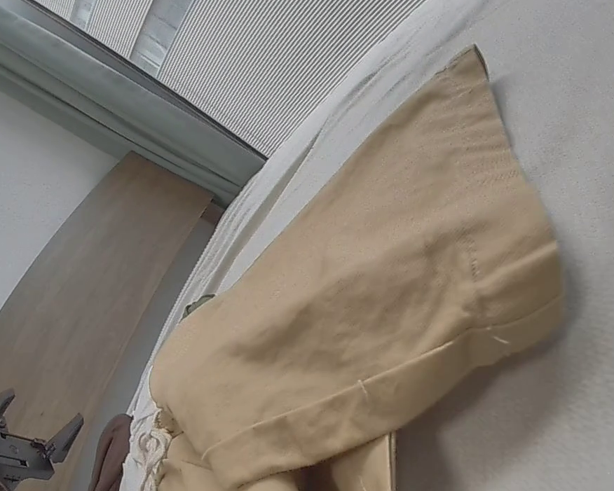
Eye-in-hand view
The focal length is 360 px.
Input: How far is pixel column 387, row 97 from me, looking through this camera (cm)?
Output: 39.3cm
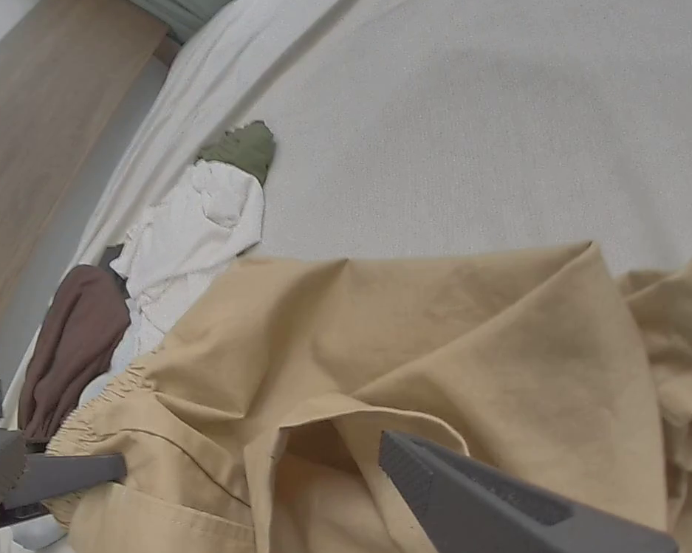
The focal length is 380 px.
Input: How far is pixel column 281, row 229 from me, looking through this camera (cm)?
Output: 32.9cm
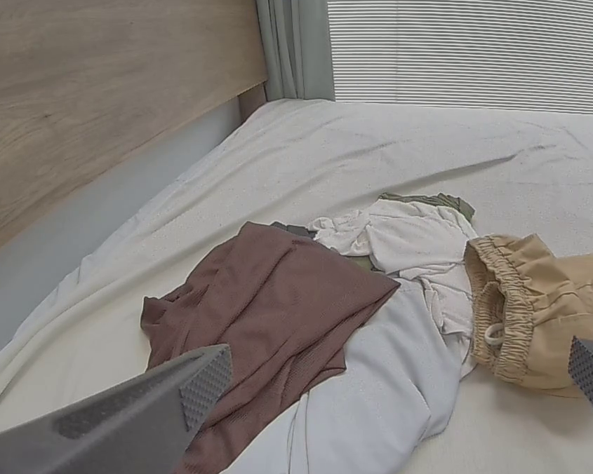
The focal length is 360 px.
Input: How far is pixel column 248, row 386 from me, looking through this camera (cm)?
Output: 35.9cm
